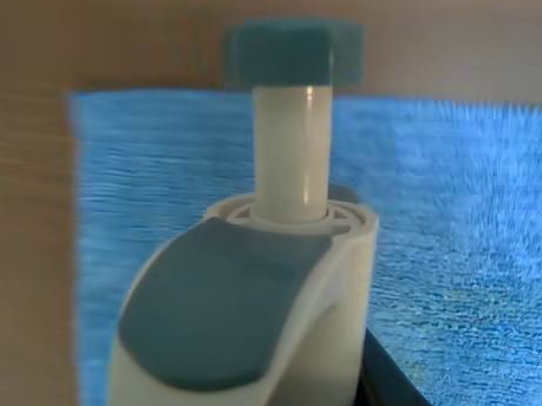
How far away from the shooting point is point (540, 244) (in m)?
0.176

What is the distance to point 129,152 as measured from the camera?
0.207 m

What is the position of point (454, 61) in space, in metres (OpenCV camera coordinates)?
(0.084, -0.065, 0.173)

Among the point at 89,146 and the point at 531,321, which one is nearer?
the point at 531,321

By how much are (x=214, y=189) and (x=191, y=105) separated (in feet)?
0.146

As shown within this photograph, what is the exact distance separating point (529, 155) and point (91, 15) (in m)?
0.228

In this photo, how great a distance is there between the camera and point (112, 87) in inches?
8.02

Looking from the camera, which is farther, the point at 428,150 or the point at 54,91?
the point at 54,91

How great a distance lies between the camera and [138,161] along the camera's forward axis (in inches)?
8.13

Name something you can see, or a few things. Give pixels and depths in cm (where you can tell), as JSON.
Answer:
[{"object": "pipette", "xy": [260, 306]}, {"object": "plunger button", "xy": [293, 48]}, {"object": "blue cloth", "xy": [495, 224], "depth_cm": 17.8}]

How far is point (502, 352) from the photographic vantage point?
18.6cm

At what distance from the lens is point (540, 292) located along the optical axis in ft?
0.587

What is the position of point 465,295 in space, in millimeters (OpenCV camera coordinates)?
(95, 45, 185)

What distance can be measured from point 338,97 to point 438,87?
46mm

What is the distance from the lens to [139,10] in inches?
7.72

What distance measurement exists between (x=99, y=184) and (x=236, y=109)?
0.089 m

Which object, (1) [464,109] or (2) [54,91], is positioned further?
(2) [54,91]

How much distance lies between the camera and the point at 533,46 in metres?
0.167
